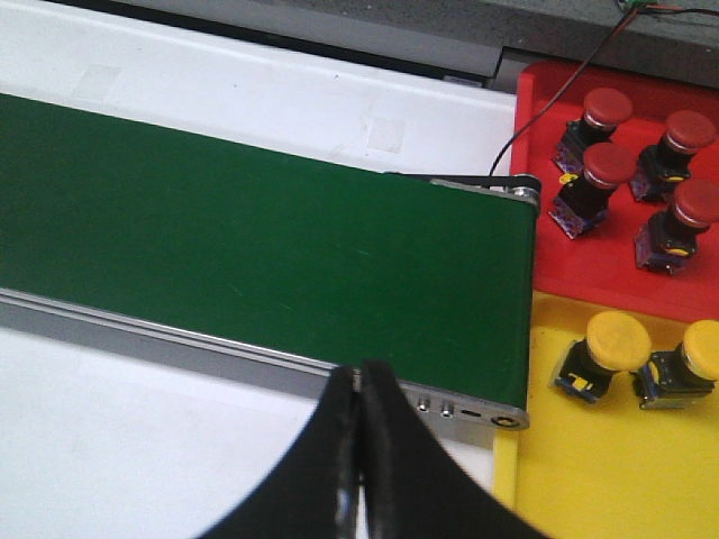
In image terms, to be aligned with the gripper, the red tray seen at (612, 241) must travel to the left.
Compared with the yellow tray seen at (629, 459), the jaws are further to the left in the image.
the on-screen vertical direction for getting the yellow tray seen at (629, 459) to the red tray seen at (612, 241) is up
